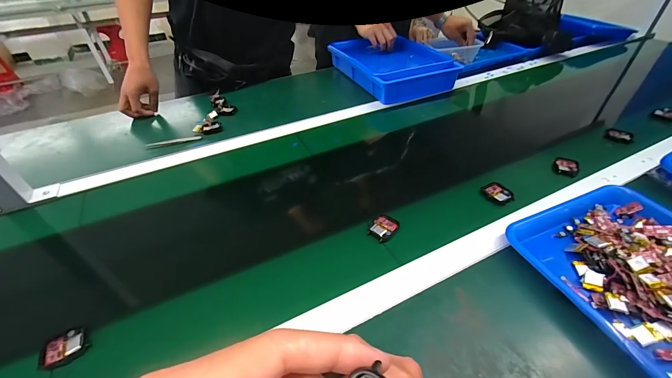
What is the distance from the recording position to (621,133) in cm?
63.3

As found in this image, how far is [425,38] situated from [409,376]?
3.276ft

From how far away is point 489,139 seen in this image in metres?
1.242

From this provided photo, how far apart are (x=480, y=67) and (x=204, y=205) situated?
925 millimetres

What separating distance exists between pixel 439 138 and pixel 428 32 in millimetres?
511

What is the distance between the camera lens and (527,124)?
116.6cm

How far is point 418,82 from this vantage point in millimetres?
762

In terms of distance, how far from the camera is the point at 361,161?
1.437m

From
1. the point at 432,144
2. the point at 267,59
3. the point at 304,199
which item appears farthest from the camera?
the point at 432,144

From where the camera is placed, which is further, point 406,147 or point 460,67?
point 406,147

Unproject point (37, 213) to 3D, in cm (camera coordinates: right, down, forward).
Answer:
(-52.7, 4.4, 53.2)

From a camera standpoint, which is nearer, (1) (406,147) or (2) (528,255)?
(2) (528,255)

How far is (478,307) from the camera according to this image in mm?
366

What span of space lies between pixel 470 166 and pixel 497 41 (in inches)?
19.93

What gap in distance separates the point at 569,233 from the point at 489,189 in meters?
0.126

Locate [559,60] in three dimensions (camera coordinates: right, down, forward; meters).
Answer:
(0.726, -0.416, 0.979)

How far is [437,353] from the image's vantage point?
0.326m

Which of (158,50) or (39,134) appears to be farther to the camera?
(158,50)

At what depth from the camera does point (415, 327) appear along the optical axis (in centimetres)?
34.5

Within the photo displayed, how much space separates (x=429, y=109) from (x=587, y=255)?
0.469 metres

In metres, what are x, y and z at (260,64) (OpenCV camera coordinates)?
(-0.229, -0.376, 0.912)

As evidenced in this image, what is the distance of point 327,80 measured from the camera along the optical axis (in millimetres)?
990

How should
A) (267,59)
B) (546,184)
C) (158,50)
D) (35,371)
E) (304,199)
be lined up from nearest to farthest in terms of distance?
(35,371), (546,184), (267,59), (304,199), (158,50)
